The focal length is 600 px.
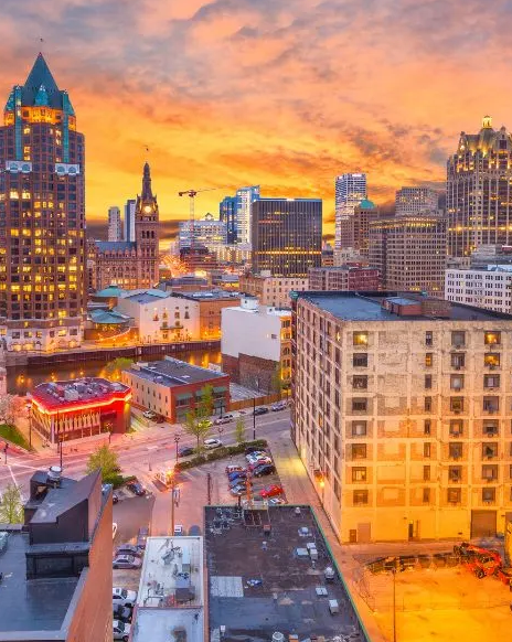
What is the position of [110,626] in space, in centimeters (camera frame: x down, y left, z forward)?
(1507, 723, 3053)

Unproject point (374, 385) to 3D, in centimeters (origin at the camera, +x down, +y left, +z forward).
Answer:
(606, -1118, 5837)

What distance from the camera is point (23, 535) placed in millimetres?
28465

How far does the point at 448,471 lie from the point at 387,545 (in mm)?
9063

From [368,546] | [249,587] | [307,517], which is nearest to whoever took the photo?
[249,587]

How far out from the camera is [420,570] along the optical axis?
55233mm

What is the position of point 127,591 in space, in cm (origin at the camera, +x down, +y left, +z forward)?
(2171, 1040, 4943)

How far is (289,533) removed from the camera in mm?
47586

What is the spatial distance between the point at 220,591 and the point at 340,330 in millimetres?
27818

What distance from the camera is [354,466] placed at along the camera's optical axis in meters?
58.9

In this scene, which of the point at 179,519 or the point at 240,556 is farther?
the point at 179,519

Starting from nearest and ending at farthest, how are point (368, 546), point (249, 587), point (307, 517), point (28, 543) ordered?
point (28, 543) < point (249, 587) < point (307, 517) < point (368, 546)

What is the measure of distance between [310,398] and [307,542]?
28570mm

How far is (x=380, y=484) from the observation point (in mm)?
59394

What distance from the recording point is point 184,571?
43.3 m

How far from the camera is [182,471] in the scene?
76.9 meters

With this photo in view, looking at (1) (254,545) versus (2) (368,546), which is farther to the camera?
(2) (368,546)

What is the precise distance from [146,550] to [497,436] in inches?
1380

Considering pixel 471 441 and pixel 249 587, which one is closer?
pixel 249 587

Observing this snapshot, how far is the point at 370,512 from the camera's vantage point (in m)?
59.5

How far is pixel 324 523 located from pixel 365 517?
5.79 m

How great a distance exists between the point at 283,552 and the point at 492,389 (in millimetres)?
27753

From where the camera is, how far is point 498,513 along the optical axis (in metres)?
61.3
